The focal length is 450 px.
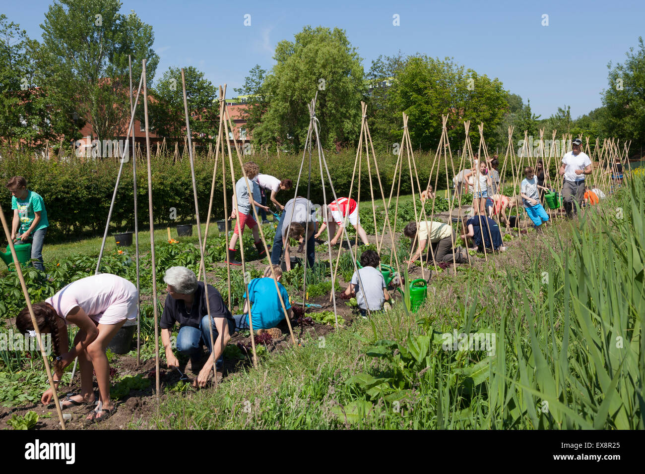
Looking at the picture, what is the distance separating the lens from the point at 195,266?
6023mm

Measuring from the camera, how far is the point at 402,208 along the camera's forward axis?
10.7 meters

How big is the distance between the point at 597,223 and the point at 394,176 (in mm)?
2585

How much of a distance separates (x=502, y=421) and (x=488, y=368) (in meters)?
0.48

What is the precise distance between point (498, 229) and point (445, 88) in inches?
1027

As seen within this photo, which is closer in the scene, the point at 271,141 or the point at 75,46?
the point at 75,46

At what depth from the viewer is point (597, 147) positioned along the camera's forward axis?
13383mm

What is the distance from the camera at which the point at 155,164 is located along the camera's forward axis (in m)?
11.5

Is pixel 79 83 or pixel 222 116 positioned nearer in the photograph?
pixel 222 116

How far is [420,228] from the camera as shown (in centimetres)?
619

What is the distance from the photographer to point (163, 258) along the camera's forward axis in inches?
238

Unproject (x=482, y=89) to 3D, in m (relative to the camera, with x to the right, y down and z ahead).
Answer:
(10.36, -9.55, 29.38)

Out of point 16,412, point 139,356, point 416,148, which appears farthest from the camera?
point 416,148

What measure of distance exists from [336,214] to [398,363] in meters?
4.13

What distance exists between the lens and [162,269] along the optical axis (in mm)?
5844

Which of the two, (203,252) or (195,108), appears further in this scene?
(195,108)

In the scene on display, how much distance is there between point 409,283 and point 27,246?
4.58 meters

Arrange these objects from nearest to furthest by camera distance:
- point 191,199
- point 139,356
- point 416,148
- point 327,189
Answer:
point 139,356 < point 191,199 < point 327,189 < point 416,148

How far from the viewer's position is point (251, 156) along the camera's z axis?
1417 cm

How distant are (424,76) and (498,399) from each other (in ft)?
103

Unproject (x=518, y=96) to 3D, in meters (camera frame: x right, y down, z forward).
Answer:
(32.00, -22.93, 74.00)

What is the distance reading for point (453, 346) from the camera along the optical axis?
8.78 ft

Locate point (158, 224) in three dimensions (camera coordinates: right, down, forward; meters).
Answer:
(-4.22, -0.31, 11.69)
